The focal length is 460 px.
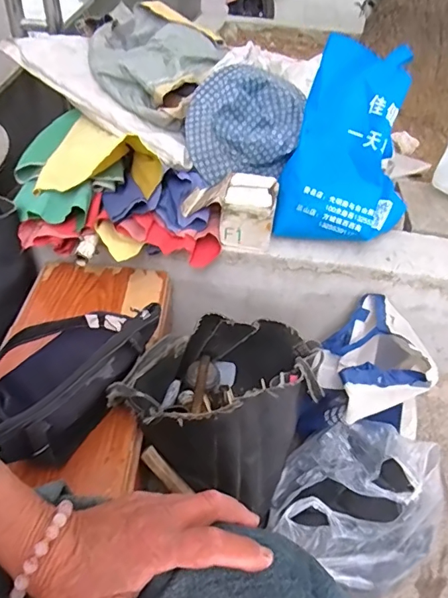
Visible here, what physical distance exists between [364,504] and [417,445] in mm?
117

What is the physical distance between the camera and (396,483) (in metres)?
0.70

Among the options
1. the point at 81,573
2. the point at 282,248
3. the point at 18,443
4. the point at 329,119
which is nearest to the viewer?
the point at 81,573

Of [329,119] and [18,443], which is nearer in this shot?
[18,443]

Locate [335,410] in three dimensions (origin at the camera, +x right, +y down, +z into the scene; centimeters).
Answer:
(18.0, 17.9, 75.1)

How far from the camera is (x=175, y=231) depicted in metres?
0.86

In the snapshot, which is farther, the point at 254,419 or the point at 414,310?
the point at 414,310

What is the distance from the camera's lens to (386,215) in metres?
0.88

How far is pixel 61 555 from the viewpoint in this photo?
0.28 metres

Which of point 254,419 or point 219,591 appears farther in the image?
point 254,419

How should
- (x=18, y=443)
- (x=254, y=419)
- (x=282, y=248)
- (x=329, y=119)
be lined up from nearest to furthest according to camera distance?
(x=18, y=443)
(x=254, y=419)
(x=329, y=119)
(x=282, y=248)

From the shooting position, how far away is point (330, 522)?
675 millimetres

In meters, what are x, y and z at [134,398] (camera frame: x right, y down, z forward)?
(-0.116, 0.129, 0.607)

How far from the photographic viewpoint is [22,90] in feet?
4.94

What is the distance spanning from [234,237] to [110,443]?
426mm

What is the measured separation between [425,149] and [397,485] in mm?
1051

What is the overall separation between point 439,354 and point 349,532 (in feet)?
1.63

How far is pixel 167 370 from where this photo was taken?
0.77 m

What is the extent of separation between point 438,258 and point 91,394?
683mm

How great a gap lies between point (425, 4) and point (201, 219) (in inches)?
40.16

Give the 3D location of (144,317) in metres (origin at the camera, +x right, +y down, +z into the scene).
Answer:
(-0.115, 0.026, 0.673)

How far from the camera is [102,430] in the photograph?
0.68m

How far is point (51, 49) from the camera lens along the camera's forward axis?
1.33 meters
